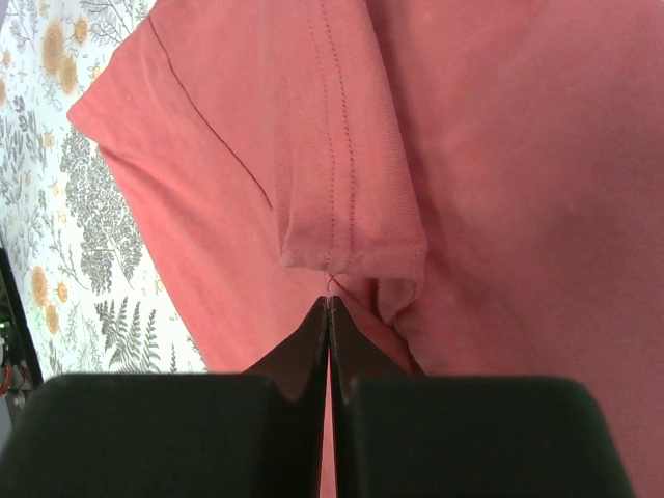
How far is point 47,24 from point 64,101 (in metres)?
0.078

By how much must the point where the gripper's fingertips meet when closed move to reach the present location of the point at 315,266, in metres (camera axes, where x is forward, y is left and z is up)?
(-0.019, 0.004, 0.015)

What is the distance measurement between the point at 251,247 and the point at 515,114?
5.04 inches

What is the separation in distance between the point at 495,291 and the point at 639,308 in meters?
0.040

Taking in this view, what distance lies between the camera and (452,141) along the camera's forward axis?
0.145 metres

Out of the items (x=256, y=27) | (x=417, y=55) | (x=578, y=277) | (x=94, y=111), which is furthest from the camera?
(x=94, y=111)

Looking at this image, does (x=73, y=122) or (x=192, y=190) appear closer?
(x=192, y=190)

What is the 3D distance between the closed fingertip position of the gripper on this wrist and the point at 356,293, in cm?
1.2

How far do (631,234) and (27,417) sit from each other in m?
0.140

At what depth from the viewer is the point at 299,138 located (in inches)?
5.42

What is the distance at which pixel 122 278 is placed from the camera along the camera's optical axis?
29.9 centimetres

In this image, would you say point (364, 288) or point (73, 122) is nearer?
point (364, 288)

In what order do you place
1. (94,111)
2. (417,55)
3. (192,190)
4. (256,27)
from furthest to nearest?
(94,111) > (192,190) > (256,27) > (417,55)

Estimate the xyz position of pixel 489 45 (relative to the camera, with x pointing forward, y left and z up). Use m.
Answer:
(0.136, -0.053, 0.070)

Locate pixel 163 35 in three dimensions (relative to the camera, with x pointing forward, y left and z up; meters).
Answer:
(0.223, 0.093, 0.120)

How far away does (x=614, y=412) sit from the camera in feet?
0.389

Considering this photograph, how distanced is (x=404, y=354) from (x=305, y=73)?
0.105 meters

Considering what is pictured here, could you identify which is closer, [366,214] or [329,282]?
[366,214]

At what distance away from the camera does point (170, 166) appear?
233 millimetres

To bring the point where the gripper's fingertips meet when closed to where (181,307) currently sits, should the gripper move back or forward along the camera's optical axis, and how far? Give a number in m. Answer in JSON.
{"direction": "forward", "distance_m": 0.086}

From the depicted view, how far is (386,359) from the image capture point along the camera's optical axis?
89 mm

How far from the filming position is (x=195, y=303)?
0.745 ft

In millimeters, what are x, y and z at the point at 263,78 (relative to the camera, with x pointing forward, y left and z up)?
(191, 33, 83)

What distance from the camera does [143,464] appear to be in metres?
0.030

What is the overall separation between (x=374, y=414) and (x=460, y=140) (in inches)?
5.09

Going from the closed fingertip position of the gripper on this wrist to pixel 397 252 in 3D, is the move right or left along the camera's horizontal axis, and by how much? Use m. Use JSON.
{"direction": "right", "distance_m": 0.021}

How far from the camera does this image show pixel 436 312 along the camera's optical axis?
14.5 centimetres
